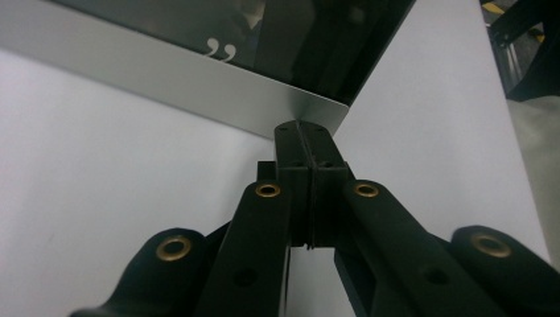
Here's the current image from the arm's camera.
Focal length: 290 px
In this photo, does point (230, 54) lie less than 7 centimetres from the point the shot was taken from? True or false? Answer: false
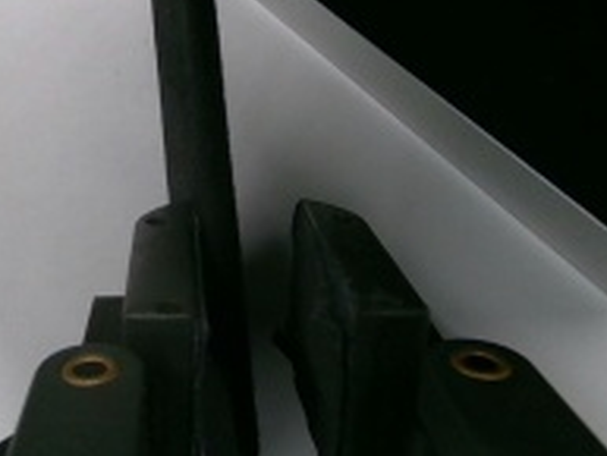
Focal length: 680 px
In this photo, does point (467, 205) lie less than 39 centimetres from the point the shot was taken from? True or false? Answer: true
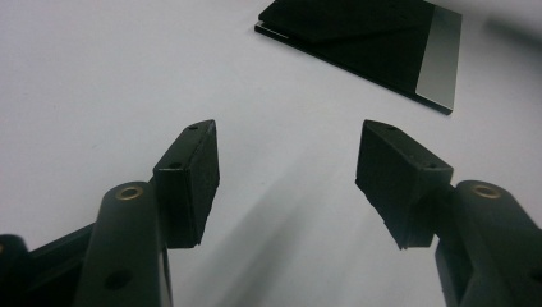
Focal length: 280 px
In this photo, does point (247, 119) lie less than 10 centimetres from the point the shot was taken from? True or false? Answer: false
